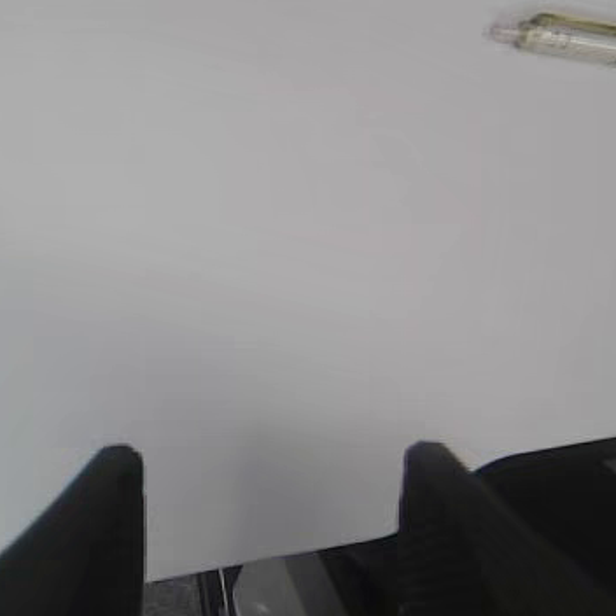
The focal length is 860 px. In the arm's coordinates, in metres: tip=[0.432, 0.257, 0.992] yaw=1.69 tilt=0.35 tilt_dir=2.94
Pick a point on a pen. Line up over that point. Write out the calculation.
Pen: at (555, 35)
Going straight down, the gripper lands at: (201, 340)
Gap right in the picture ~ 0.142 m
Gap up in the picture ~ 0.124 m
Picture right, in the arm's axes = (cos(yaw), sin(yaw)) = (cos(1.69), sin(1.69)) = (-0.119, 0.993)
Picture up, in the arm's axes = (-sin(yaw), cos(yaw)) = (-0.993, -0.119)
Move = gap right * picture right + gap up * picture up = 0.142 * (-0.119, 0.993) + 0.124 * (-0.993, -0.119) = (-0.140, 0.126) m
New position = tip + move = (0.432, 0.257) + (-0.140, 0.126) = (0.292, 0.383) m
Length of the move = sqrt((-0.140)**2 + 0.126**2) = 0.188 m
Lined up before moving (within 0.02 m)? 0.188 >= 0.02, so no
